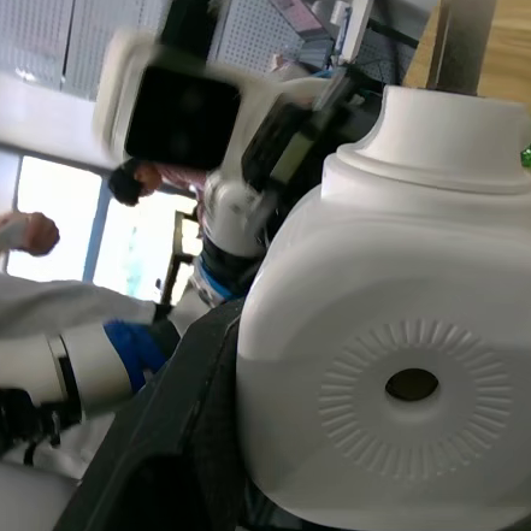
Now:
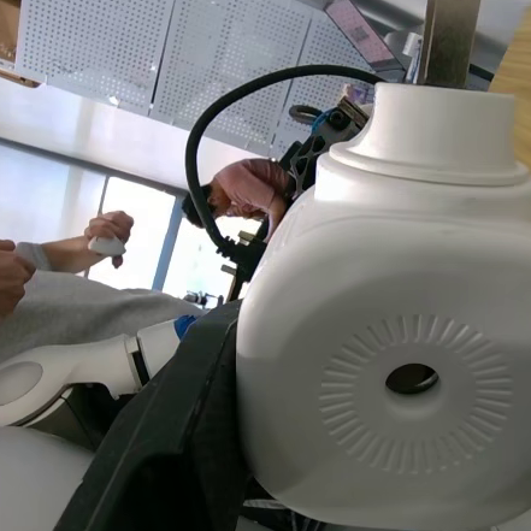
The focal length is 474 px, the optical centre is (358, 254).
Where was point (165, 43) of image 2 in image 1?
[73, 10]
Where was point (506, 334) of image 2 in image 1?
moved
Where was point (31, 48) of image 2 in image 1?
out of view
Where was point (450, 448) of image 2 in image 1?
moved
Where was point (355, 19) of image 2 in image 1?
out of view
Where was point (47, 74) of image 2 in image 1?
out of view
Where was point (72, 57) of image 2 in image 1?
out of view
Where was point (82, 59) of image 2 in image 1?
out of view
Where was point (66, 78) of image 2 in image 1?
out of view
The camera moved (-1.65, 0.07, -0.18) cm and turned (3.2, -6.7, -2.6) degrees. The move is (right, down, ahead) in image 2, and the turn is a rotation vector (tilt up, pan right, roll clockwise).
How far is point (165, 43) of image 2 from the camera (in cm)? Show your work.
In image 1: (73, 10)
Lens distortion: small
Without the rotation = (73, 10) rotated by (-3.2, 6.7, 2.6) degrees = (160, 45)
Disparity in x = 160 − 165 = -5 px, too small to triangulate
Depth ≈ 127.8 cm
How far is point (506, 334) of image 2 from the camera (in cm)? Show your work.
In image 1: it moved, so can't triangulate
Depth ≈ 6.7 cm
